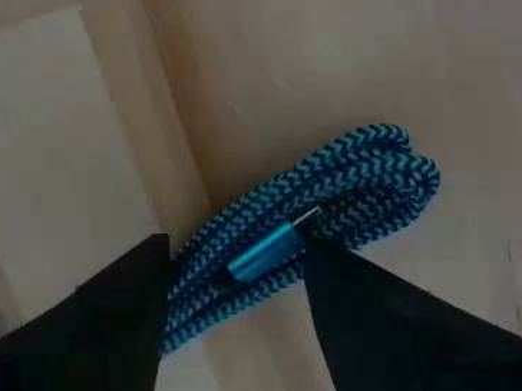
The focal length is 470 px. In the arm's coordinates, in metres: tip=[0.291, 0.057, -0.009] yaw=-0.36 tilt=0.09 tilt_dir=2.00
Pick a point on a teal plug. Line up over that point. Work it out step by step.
Teal plug: pixel (253, 262)
Spot straight below the gripper: (248, 261)
Gap right in the picture ≈ 0.001 m
Gap up in the picture ≈ 0.004 m
Picture right, in the arm's axes = (cos(yaw), sin(yaw)) = (cos(-0.36), sin(-0.36)) = (0.936, -0.352)
Picture up, in the arm's axes = (-sin(yaw), cos(yaw)) = (0.352, 0.936)
Move = gap right * picture right + gap up * picture up = 0.001 * (0.936, -0.352) + 0.004 * (0.352, 0.936) = (0.002, 0.003) m
Goal = tip + move = (0.291, 0.057) + (0.002, 0.003) = (0.293, 0.060) m
Distance to move = sqrt(0.002^2 + 0.003^2) = 0.004 m
Lined up already (within 0.02 m)? 0.004 < 0.02, so yes
